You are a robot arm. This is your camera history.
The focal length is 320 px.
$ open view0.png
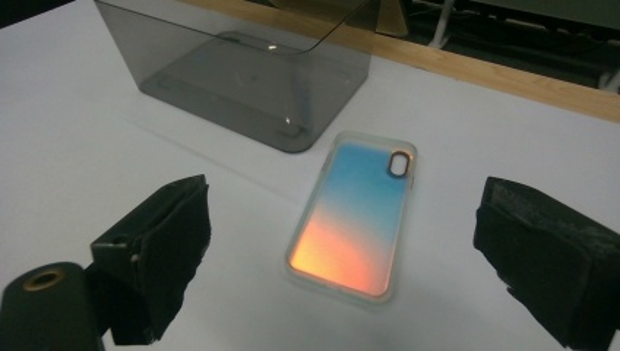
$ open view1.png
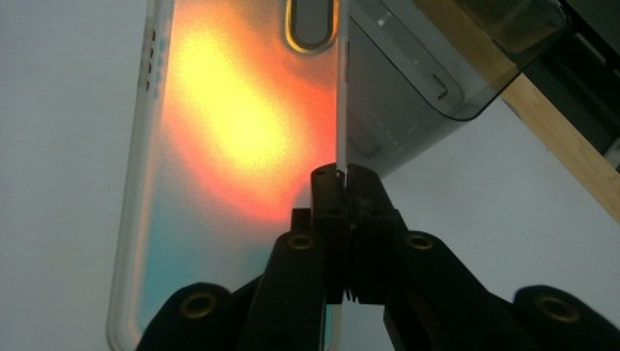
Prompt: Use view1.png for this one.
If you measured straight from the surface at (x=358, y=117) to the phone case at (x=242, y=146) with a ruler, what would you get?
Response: 12.2 centimeters

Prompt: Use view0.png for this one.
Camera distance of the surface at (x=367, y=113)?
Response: 32.8 centimeters

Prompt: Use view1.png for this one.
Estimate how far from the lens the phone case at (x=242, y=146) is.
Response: 9.4 centimeters

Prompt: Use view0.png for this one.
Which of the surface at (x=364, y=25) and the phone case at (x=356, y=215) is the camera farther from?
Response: the surface at (x=364, y=25)

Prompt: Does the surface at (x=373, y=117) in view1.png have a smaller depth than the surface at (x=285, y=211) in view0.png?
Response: yes

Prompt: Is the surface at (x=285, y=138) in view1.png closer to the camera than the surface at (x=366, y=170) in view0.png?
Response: yes

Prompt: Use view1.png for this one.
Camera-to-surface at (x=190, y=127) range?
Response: 9.5 centimeters

